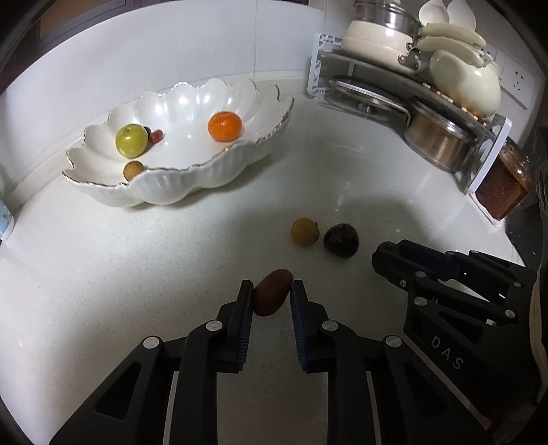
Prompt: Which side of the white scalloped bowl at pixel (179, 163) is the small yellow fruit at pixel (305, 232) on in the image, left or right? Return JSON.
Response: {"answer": "right"}

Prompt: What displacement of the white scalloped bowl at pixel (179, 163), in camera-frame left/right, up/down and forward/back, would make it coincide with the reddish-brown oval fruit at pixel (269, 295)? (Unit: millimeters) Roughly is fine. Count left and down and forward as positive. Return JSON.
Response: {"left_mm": -109, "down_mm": 118, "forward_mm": -114}

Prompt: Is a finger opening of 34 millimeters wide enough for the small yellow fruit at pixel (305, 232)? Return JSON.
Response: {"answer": true}

